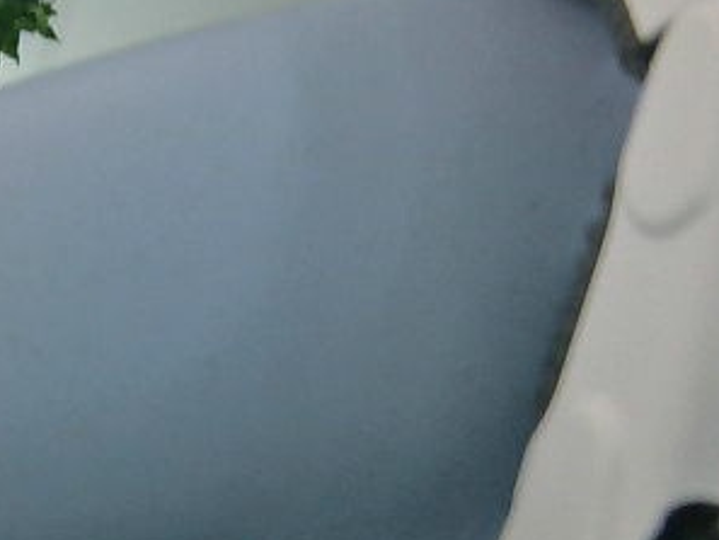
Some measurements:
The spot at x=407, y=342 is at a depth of 10.2 cm.
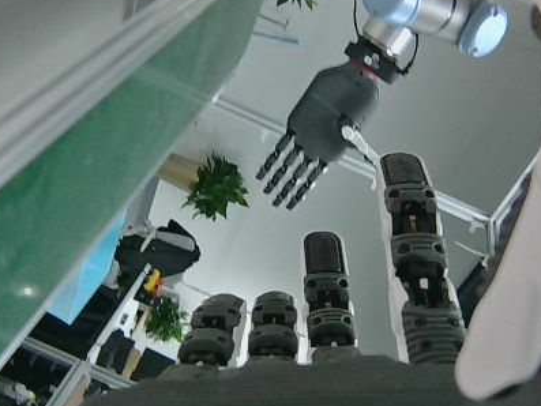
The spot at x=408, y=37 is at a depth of 78.6 cm.
